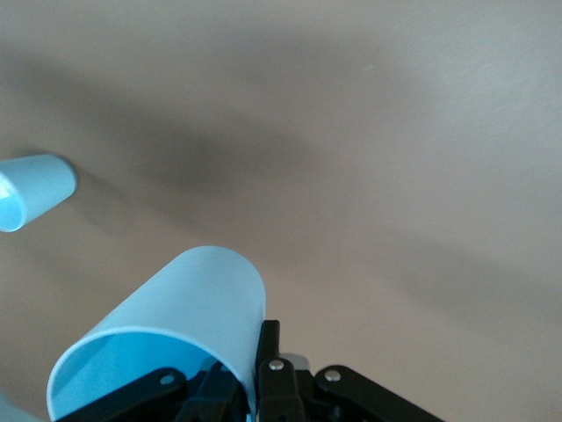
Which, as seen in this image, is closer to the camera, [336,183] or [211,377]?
[211,377]

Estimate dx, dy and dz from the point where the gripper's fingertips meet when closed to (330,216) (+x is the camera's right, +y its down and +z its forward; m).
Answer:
(0.061, -0.055, 0.194)

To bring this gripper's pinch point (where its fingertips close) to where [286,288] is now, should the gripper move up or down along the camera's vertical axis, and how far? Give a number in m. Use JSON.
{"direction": "down", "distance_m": 0.033}

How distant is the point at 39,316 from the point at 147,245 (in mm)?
307

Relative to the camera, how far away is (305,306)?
416mm

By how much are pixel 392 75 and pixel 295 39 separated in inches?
3.57

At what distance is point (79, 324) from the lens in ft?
1.835

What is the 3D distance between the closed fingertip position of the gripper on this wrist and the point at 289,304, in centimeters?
26.4

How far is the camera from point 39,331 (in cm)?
59.9

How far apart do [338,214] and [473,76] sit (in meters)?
0.169

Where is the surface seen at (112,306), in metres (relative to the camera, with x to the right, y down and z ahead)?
(-0.260, 0.144, 0.516)

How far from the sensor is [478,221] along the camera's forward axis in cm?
31.8

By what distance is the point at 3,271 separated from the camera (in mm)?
552

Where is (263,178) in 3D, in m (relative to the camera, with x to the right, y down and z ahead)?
(-0.020, -0.036, 0.360)

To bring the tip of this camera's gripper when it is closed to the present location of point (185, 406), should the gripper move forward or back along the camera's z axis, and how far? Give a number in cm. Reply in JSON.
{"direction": "back", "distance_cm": 7.4}

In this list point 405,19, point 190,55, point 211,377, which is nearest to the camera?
point 211,377

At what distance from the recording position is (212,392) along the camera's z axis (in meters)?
0.100

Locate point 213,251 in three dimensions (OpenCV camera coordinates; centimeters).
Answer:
(-3.5, 1.9, 17.2)

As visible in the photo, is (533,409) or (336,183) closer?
(336,183)

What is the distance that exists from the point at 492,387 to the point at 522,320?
0.102 m

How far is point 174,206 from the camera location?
407 millimetres

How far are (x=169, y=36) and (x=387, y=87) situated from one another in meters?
0.213

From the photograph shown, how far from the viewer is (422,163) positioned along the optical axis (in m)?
0.311

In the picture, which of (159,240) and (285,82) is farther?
(159,240)

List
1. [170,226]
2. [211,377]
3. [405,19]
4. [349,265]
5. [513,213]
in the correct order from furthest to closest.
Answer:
[170,226]
[349,265]
[513,213]
[405,19]
[211,377]

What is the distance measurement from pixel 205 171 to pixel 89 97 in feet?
0.511

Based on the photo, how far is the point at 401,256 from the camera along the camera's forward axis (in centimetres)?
35.4
